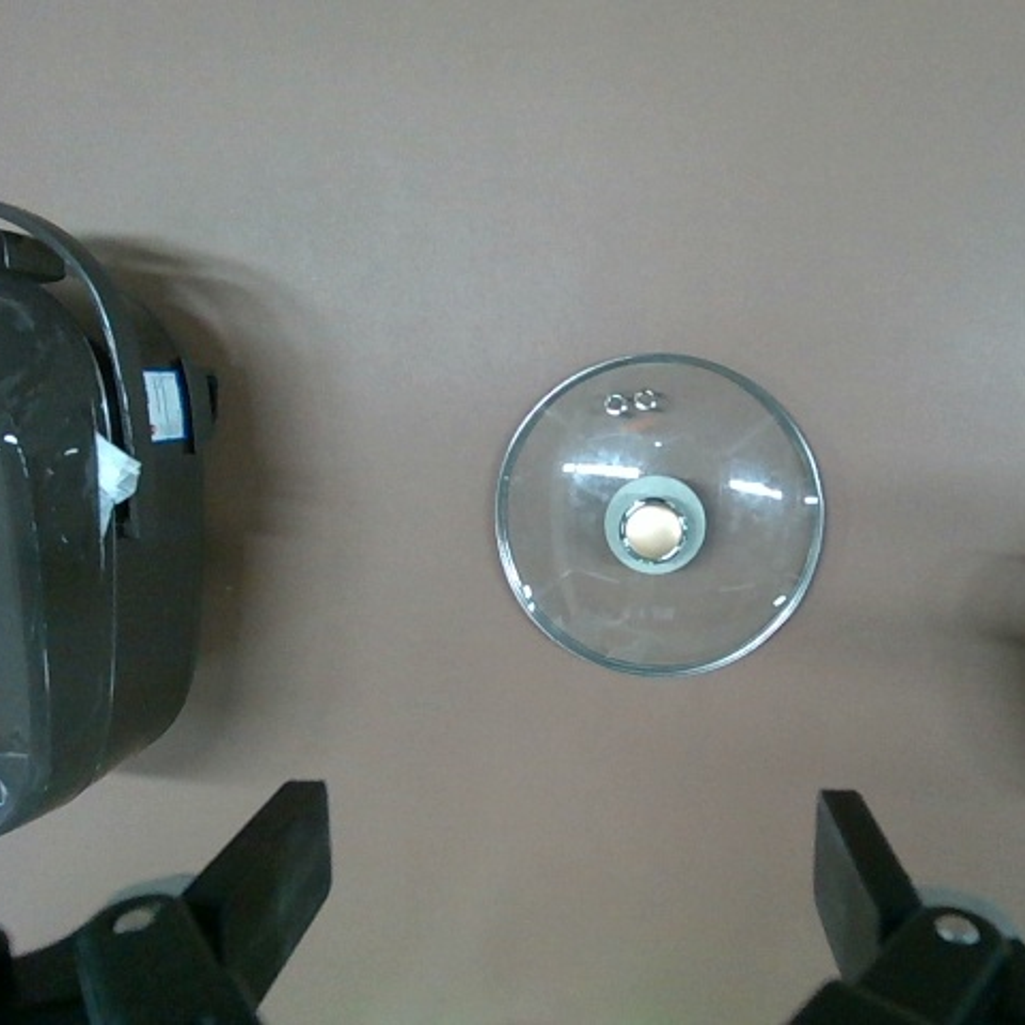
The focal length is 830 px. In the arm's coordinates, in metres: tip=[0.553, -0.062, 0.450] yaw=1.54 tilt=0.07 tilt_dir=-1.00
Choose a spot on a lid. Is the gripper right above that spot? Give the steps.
Lid: at (658, 496)
Where the gripper would land: (644, 539)
Error right in the image ≈ 0.010 m
Error up in the image ≈ 0.027 m
Image right, in the arm's axes = (cos(yaw), sin(yaw)) = (cos(1.54), sin(1.54)) = (0.031, 1.000)
Image up, in the arm's axes = (-sin(yaw), cos(yaw)) = (-1.000, 0.031)
Move = error right * image right + error up * image up = 0.010 * (0.031, 1.000) + 0.027 * (-1.000, 0.031) = (-0.027, 0.011) m
Goal = tip + move = (0.553, -0.062) + (-0.027, 0.011) = (0.526, -0.051) m
Length of the move = sqrt((-0.027)^2 + 0.011^2) = 0.029 m
Lined up (within 0.02 m)? 0.029 >= 0.02, so no
